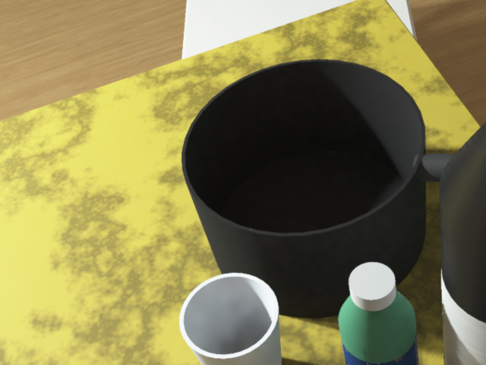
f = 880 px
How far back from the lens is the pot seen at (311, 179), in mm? Approx. 835 millimeters.
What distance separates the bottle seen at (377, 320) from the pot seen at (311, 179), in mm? Approx. 275 millimeters.
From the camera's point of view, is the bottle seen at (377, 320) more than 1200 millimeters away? No.
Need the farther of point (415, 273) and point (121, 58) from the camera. Point (121, 58).
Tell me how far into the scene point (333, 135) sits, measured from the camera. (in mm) Approx. 840 millimeters.
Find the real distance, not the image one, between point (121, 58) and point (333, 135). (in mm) Approx. 1707 millimeters.
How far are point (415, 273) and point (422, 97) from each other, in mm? Approx. 218 millimeters.
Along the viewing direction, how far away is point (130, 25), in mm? Approx. 2560 millimeters.
